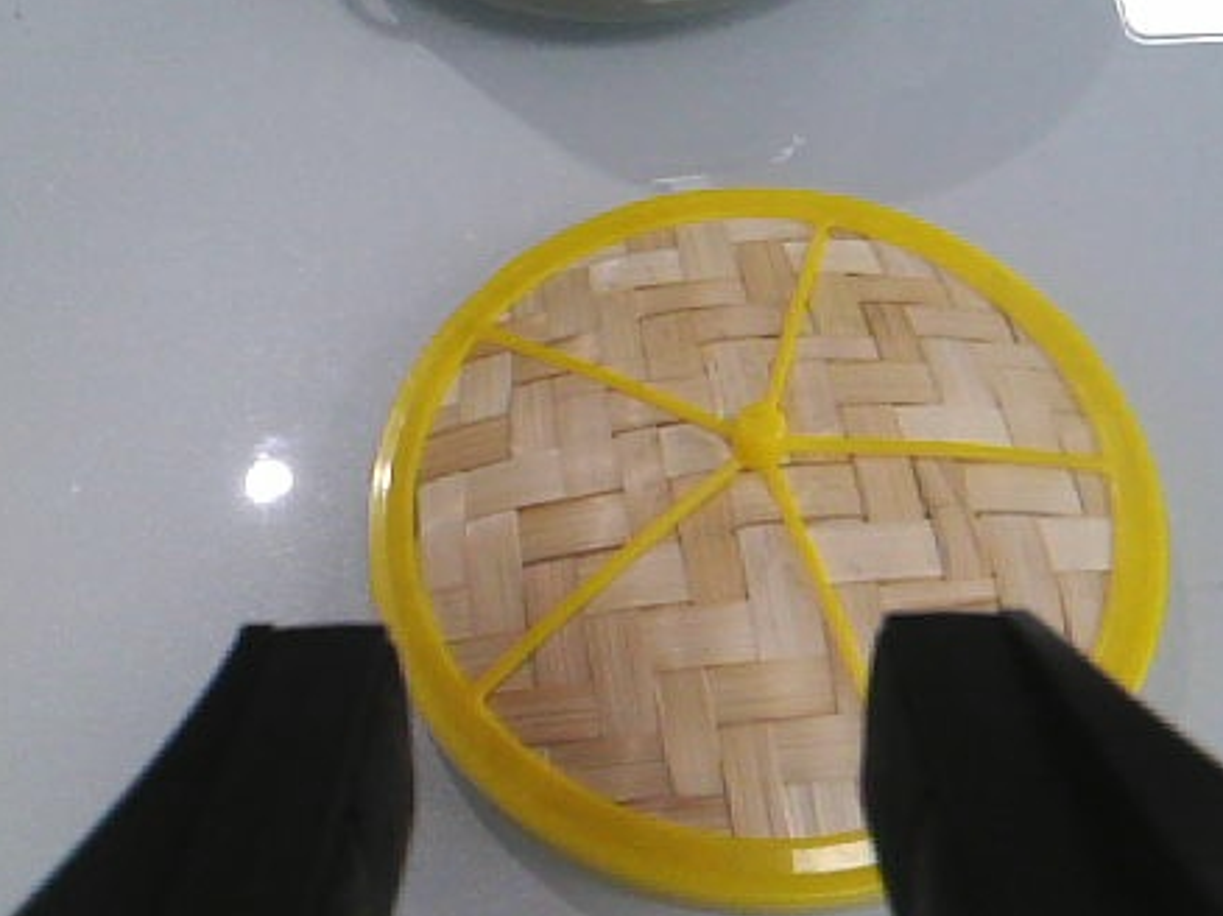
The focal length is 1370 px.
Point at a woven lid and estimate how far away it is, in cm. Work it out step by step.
Position in the image: (727, 428)
Edges: (464, 766), (1039, 296)
Size in the image = √((1039 − 464)² + (766 − 296)²) = 743 px
Physical size ≈ 22.0 cm
Distance = focal length × physical size ÷ size in the image = 1370 × 22.0 ÷ 743 = 40.6 cm
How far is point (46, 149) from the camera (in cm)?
50.1
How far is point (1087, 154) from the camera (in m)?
0.482
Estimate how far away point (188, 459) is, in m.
0.427
